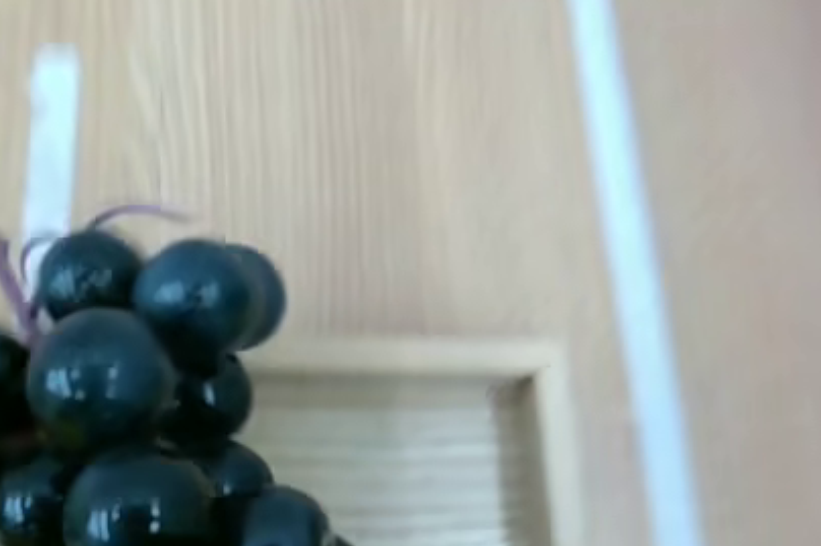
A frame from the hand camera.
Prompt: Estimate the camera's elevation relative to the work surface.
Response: About 199 millimeters.

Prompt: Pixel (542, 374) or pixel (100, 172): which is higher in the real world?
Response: Pixel (542, 374).

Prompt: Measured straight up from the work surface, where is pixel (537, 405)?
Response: About 21 millimeters.

